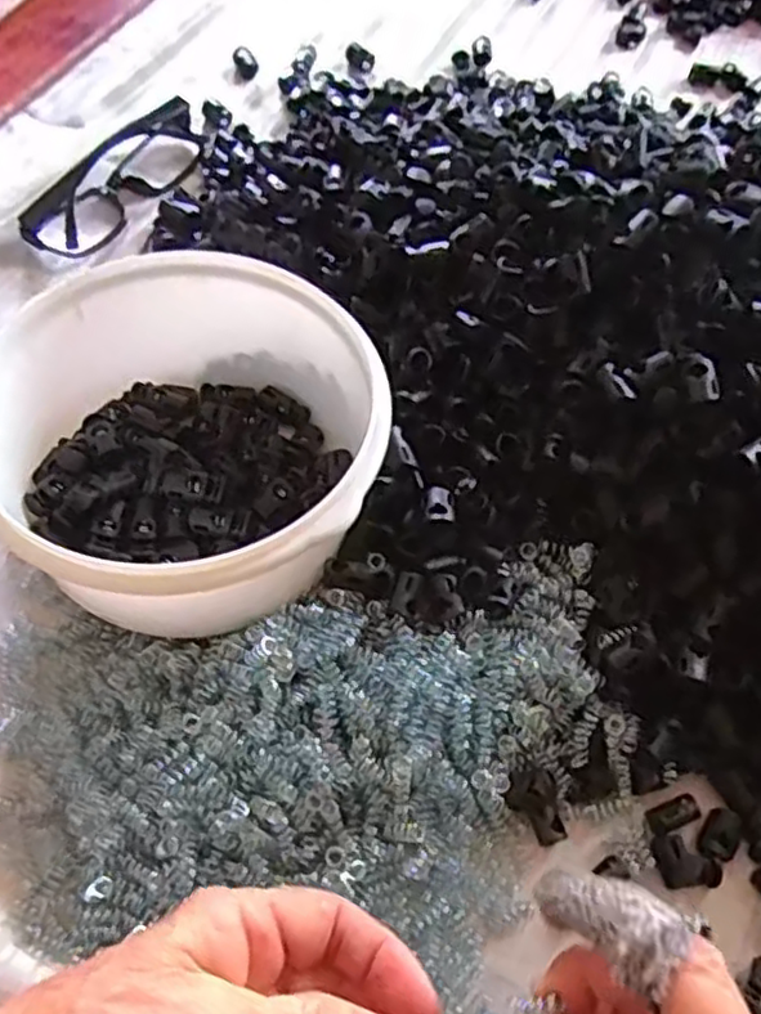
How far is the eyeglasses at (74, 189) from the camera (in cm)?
46.3
